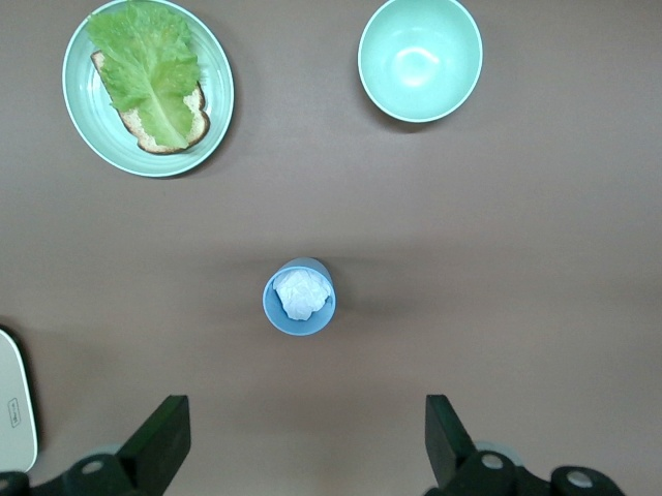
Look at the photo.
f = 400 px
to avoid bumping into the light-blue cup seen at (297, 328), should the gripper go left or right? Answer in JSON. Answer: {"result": "right"}
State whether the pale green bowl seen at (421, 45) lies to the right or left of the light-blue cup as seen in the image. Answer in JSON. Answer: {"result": "right"}
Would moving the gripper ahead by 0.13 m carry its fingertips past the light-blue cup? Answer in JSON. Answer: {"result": false}
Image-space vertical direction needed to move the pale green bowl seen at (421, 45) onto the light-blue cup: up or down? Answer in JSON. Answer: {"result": "down"}
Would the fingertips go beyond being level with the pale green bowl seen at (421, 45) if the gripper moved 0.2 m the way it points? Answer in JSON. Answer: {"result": false}
